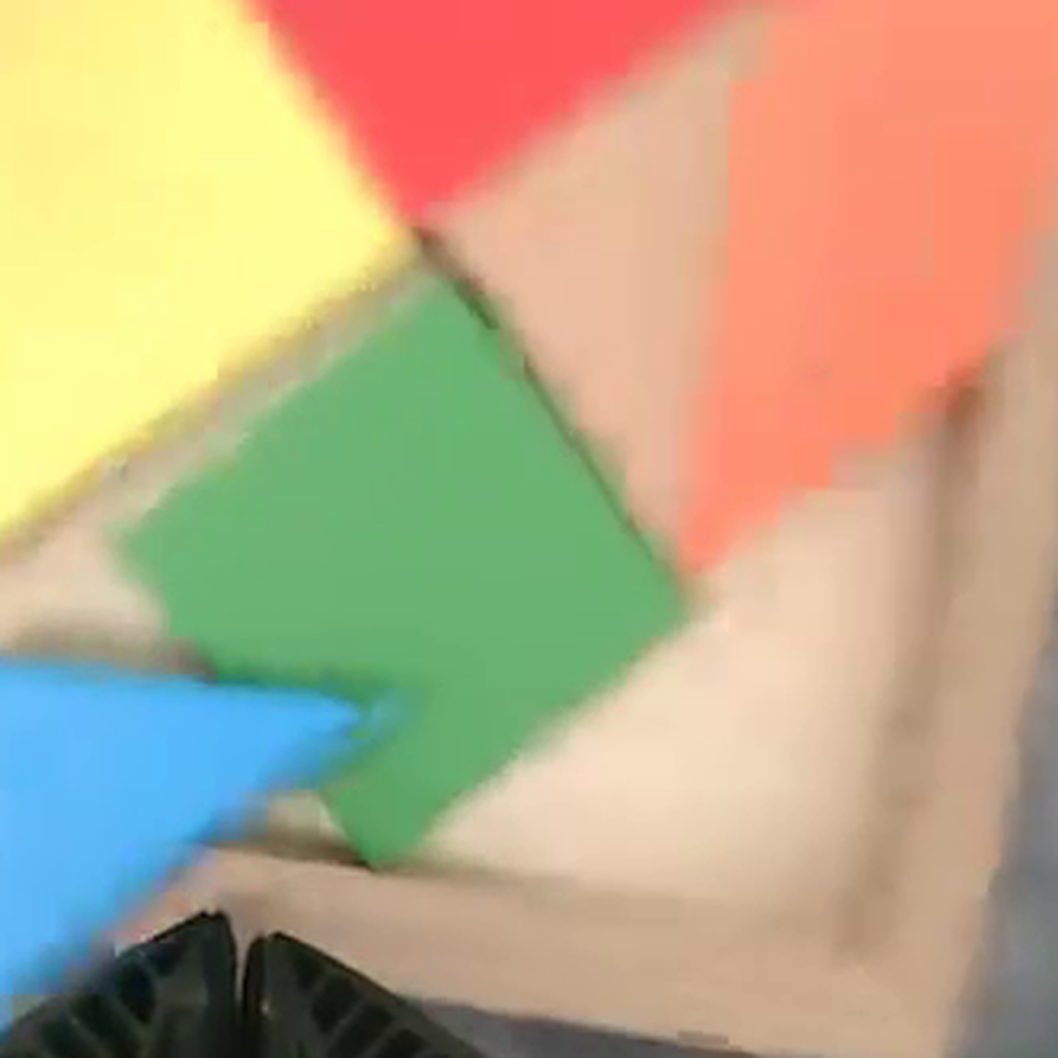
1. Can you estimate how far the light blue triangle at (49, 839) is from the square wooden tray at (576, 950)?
4.9 centimeters
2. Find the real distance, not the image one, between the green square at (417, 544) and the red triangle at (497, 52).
4.2 centimeters
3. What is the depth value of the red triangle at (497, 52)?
12.3 centimeters
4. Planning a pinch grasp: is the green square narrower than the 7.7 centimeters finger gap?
Yes
